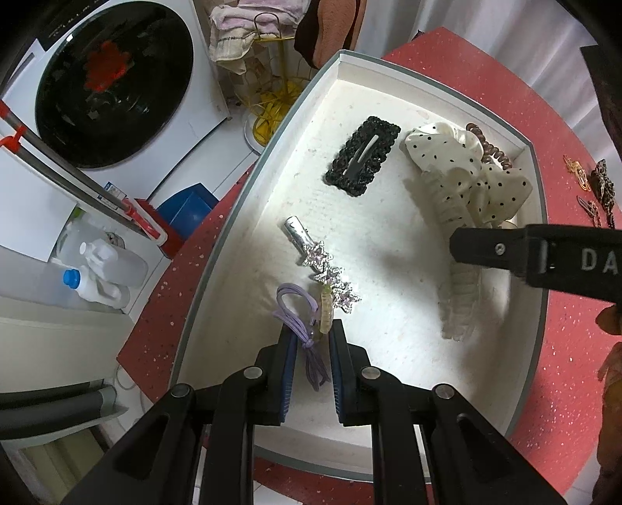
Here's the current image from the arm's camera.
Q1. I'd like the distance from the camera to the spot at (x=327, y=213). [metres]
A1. 0.148 m

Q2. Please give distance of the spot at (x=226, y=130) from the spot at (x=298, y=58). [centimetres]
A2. 41.0 cm

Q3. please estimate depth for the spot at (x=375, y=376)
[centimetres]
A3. 7.3 cm

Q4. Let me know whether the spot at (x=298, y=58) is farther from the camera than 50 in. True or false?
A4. False

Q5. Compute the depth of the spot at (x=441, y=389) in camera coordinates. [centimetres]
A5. 6.2 cm

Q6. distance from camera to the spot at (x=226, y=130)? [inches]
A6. 32.5 in

